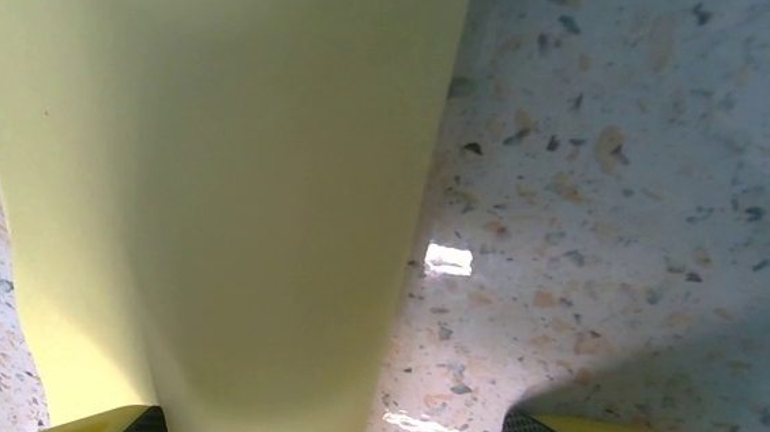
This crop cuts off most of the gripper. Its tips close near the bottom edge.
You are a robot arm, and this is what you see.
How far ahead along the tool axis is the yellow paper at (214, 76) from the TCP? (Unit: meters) Roughly 0.010 m
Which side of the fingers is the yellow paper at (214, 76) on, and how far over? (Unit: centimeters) Left 1.9 cm
